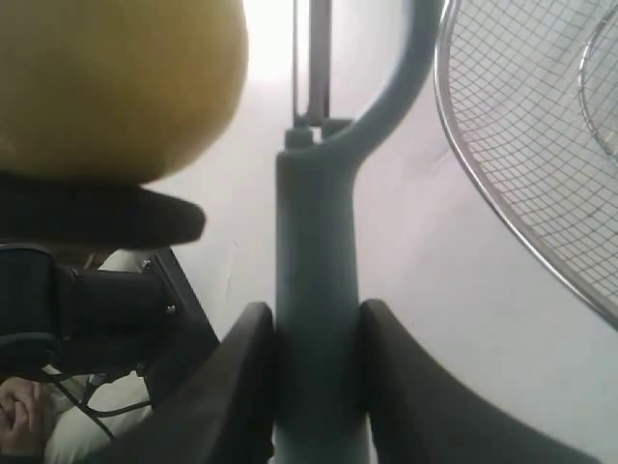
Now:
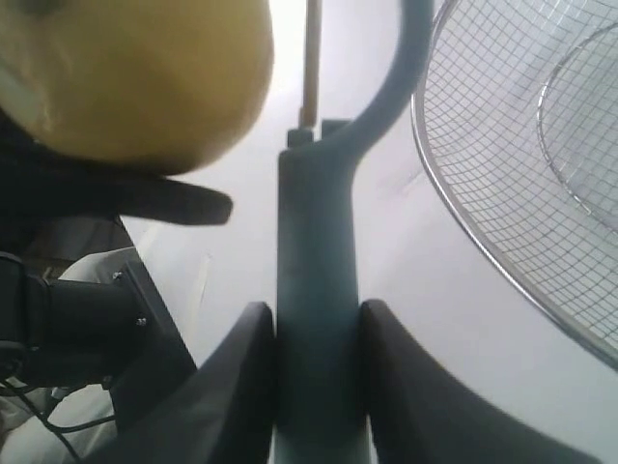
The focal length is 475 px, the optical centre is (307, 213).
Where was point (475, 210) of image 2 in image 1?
[508, 189]
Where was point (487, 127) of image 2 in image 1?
[521, 95]
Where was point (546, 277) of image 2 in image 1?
[591, 264]
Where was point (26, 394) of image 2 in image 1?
[62, 382]
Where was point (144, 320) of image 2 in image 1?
[173, 307]
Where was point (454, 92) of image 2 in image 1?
[483, 58]
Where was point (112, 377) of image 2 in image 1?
[145, 364]
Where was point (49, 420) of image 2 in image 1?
[89, 404]
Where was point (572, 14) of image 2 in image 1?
out of view
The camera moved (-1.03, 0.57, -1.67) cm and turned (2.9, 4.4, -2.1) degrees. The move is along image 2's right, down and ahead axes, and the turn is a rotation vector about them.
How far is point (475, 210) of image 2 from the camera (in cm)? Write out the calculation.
Same point in image 1: (508, 189)
Lens distortion: small
With the camera's turn undone = (508, 189) rotated by (-2.9, -4.4, 2.1) degrees = (466, 220)
Disparity in y = 220 − 210 = 10 px
Pixels from centre = 220 − 213 = 7 px
Depth = (focal length × move down − pixels from centre × move ahead) / disparity = (475 × 0.57 − 7 × (-1.67)) / 10 = (270.75 − (-11.69)) / 10 = 282.44 / 10 = 28.2 cm
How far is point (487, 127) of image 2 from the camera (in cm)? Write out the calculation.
Same point in image 1: (521, 95)
Lens distortion: small
With the camera's turn undone = (521, 95) rotated by (-2.9, -4.4, 2.1) degrees = (480, 130)
Disparity in x = 480 − 487 = -7 px, too small to triangulate
Depth by eye ≈ 30.2 cm
